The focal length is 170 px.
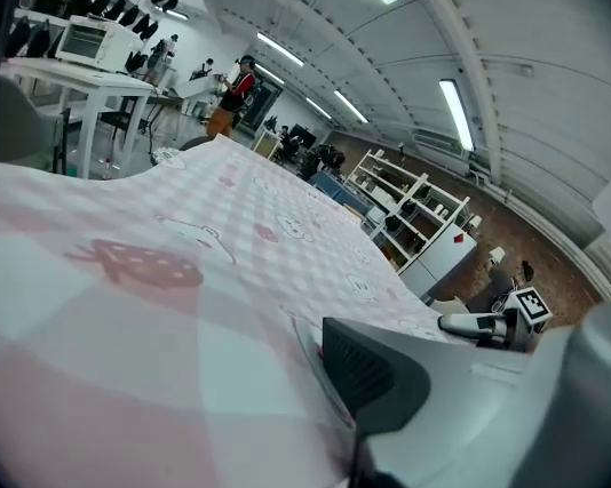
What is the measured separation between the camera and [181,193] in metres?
0.191

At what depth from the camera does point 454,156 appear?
231.6 cm

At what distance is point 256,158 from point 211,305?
559 mm

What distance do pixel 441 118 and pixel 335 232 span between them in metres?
3.482

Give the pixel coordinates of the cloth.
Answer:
[158,282]

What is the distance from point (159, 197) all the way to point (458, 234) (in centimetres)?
313.0

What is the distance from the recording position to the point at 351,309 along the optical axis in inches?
9.23

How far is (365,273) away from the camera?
368 mm

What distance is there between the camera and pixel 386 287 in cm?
38.7

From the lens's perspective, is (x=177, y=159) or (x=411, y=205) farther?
(x=411, y=205)

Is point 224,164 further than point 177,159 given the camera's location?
Yes

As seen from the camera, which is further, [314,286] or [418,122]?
[418,122]

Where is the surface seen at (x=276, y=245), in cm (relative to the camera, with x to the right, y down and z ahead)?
(-4.2, 0.2, 24.4)

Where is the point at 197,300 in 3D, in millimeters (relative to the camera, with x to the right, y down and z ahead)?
(-77, 41, 109)

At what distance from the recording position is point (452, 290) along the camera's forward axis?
91.03 inches

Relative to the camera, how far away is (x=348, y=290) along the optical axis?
26.9 centimetres

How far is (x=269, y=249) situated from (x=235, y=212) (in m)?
0.080

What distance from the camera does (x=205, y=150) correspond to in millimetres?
350
